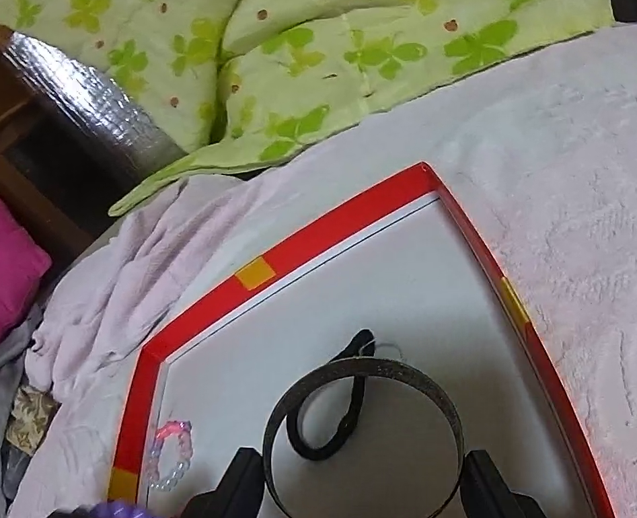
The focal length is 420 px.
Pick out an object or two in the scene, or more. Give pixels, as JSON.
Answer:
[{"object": "metal bangle", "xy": [361, 369]}]

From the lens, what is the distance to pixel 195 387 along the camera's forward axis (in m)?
0.273

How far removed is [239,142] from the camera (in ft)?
1.932

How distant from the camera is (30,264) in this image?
0.628 m

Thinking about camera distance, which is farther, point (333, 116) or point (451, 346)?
point (333, 116)

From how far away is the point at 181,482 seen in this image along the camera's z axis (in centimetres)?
21.8

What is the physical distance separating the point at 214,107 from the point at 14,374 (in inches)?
23.43

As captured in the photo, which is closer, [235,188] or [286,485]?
[286,485]

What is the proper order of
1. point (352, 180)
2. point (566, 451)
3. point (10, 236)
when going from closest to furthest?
point (566, 451) < point (352, 180) < point (10, 236)

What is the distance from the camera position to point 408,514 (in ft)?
0.429

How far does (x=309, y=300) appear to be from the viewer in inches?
10.10

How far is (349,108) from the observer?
1.558ft

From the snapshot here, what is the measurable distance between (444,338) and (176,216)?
391 millimetres

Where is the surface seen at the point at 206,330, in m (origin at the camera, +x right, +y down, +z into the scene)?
(-0.088, 0.053, 0.309)

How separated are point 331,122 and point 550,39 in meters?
0.274

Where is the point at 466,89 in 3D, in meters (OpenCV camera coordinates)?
(0.141, -0.178, 0.376)

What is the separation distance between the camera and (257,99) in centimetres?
62.8

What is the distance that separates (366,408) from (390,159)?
0.770 feet
